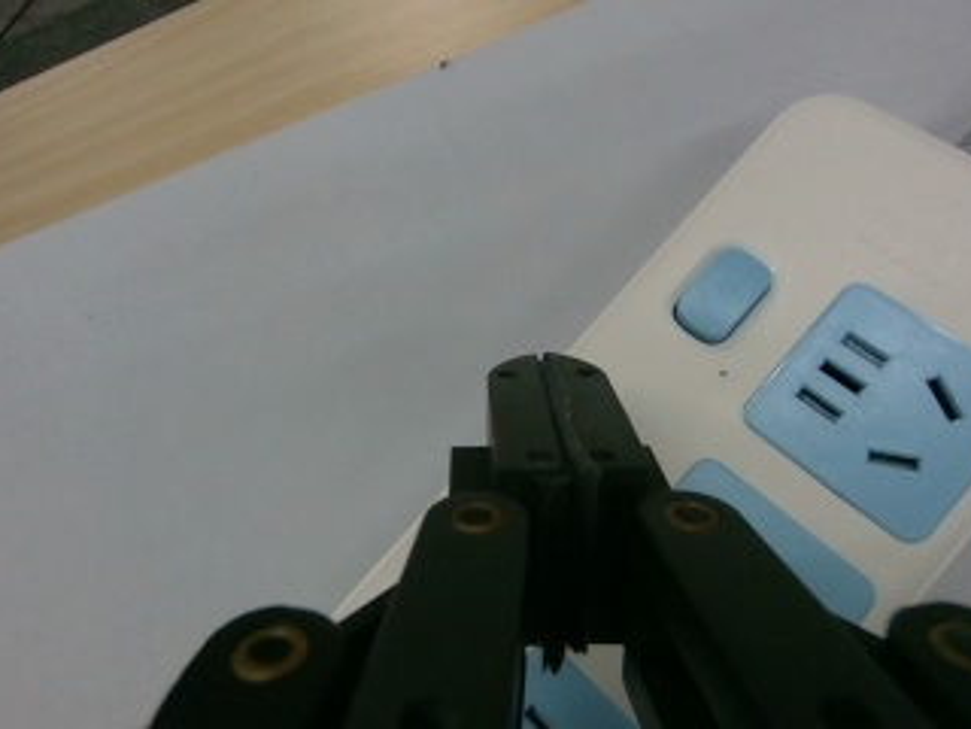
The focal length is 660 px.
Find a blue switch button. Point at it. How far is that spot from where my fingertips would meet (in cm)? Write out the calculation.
Where the fingertips would meet: pixel (544, 408), depth ~ 11.4 cm
Blue switch button: pixel (726, 290), depth ~ 12.1 cm
Forward = object depth - fingertip depth = 12.1 - 11.4 = 0.7 cm
Right of the fingertips ~ 3.4 cm
Down from the fingertips ~ -2.1 cm
Straight-line distance = sqrt(forward**2 + right**2 + down**2) = sqrt(0.7**2 + 3.4**2 + (-2.1)**2) = 4.1 cm
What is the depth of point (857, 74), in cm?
16.4
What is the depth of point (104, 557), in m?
0.166
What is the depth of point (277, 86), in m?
0.233
